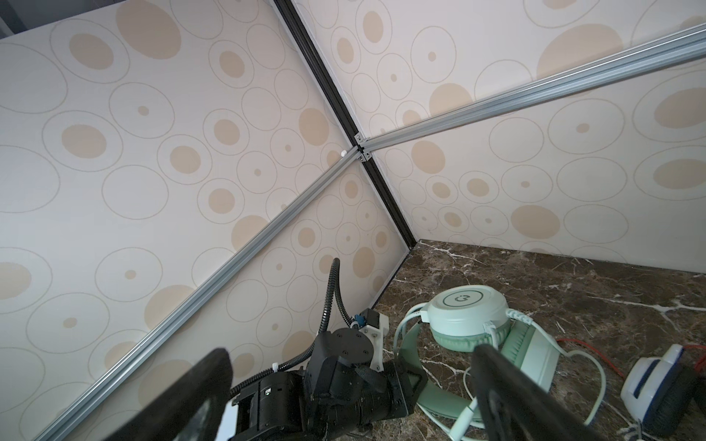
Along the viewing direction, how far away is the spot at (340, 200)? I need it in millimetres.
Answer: roughly 824 millimetres
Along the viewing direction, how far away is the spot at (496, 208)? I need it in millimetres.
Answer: roughly 683 millimetres
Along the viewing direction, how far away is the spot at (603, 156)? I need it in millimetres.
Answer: roughly 464 millimetres
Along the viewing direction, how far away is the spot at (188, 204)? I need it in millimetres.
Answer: roughly 568 millimetres
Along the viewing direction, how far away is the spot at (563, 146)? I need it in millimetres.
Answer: roughly 493 millimetres
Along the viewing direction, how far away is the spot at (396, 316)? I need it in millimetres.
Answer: roughly 764 millimetres
